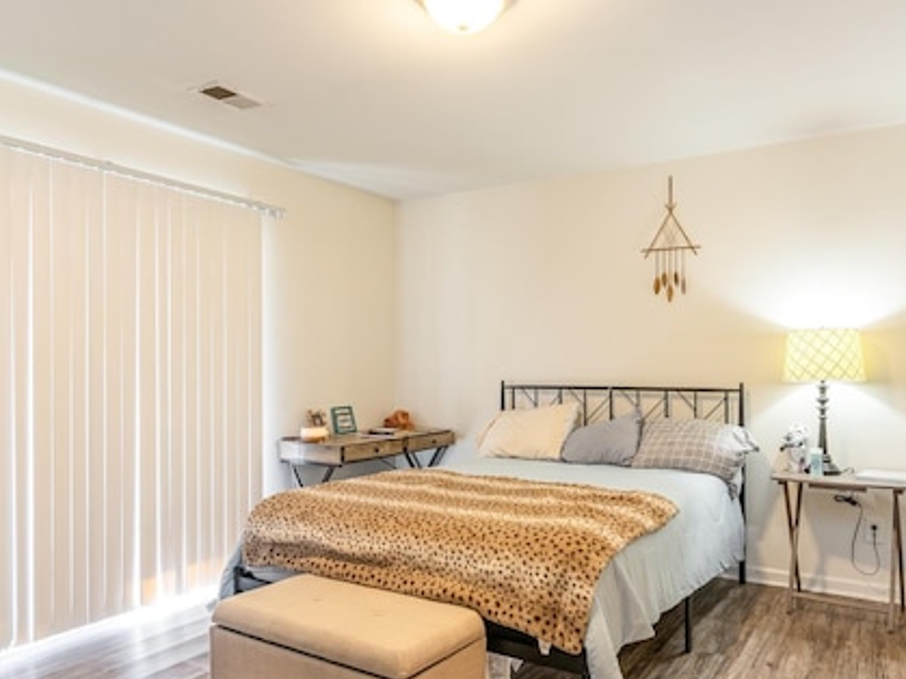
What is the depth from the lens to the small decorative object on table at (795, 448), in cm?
368.0
